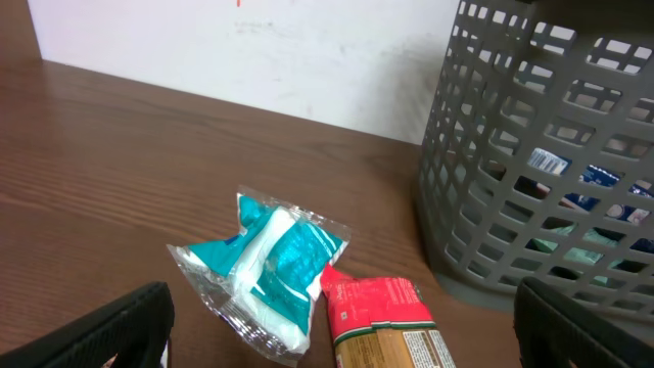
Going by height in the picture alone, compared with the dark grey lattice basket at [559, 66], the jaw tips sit lower.
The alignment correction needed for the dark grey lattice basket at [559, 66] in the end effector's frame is 133 millimetres to the right and 50 millimetres up.
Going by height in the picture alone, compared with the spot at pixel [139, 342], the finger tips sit higher.
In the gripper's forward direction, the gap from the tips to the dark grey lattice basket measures 129 millimetres.
